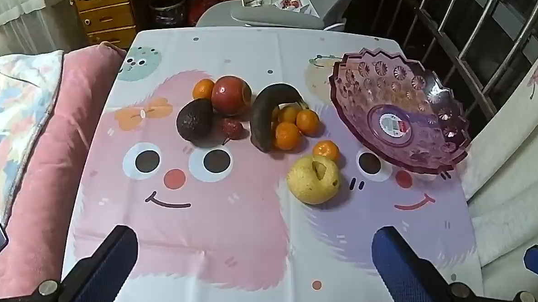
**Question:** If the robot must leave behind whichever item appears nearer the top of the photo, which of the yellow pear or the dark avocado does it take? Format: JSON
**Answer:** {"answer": "the yellow pear"}

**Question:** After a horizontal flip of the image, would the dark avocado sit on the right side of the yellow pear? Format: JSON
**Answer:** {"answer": "yes"}

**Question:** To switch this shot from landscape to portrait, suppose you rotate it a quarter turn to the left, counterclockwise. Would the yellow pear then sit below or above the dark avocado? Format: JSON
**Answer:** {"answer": "above"}

